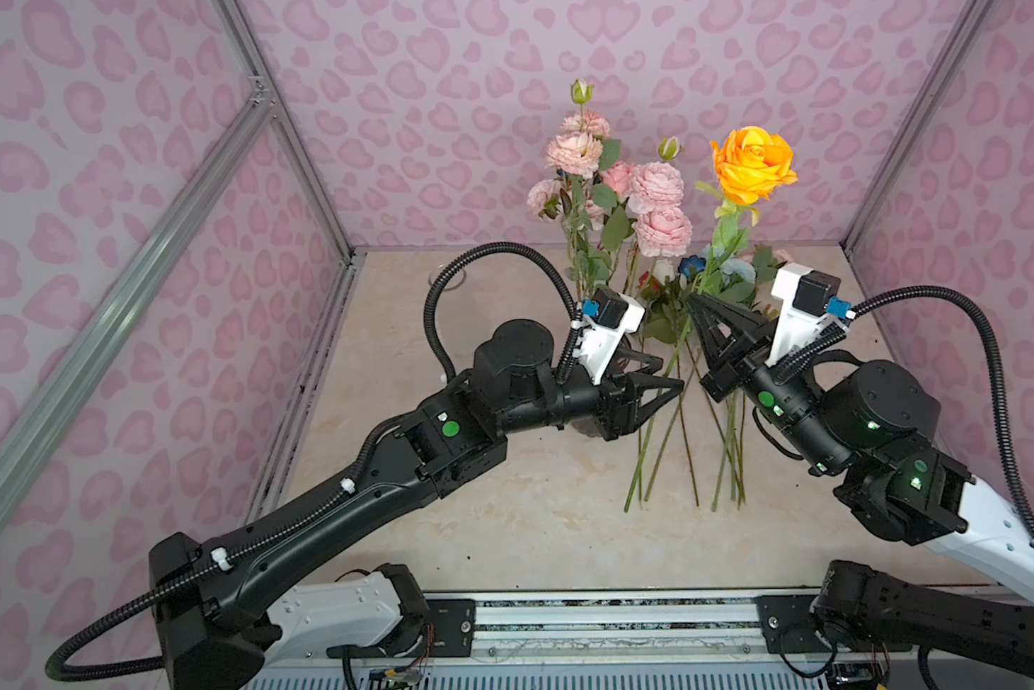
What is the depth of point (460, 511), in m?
0.861
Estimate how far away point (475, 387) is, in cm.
50.3
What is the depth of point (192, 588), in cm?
39.1
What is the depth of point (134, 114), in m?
0.703
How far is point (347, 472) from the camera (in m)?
0.454
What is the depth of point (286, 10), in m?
0.868
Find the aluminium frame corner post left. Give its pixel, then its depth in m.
(238, 26), 0.852 m
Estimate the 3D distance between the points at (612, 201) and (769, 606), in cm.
62.1
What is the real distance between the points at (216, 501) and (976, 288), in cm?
130.4
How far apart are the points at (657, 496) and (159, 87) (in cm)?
95.2
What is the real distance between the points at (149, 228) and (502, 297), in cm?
60.9
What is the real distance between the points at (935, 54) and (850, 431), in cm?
84.2
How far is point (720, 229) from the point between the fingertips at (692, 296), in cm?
8.7
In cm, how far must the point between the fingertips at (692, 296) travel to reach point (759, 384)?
11.4
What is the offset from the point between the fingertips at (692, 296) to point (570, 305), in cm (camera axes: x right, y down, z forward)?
-12.9, 0.9, -3.7
